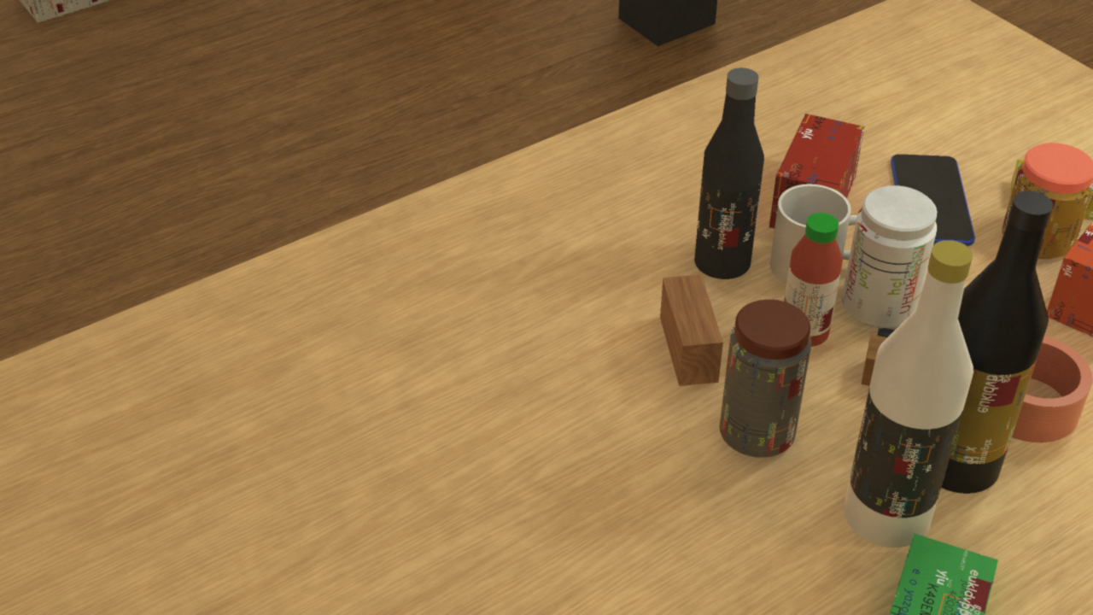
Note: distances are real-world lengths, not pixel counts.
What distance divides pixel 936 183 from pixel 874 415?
530 mm

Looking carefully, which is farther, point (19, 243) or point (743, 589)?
point (19, 243)

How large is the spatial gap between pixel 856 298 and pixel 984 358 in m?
0.265

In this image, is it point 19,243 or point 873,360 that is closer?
point 873,360

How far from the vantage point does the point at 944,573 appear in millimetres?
1191

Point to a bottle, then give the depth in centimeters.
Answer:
(913, 410), 113.4 centimeters

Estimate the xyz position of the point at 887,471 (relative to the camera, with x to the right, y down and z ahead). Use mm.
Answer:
(282, 136, 1188)

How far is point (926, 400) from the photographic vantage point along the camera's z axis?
44.23 inches

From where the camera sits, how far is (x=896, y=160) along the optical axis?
164.8 cm

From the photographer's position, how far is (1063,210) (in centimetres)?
148.0

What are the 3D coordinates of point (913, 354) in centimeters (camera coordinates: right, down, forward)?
(28.4, 3.7, 111.6)

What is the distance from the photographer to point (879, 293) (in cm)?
141.6

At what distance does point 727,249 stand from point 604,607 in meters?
0.439

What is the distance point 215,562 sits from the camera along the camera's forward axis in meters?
1.233

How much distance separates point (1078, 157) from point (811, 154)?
27.3cm

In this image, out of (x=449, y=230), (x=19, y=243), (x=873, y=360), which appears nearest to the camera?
(x=873, y=360)

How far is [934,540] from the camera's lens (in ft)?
3.993

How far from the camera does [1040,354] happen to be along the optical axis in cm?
137.7
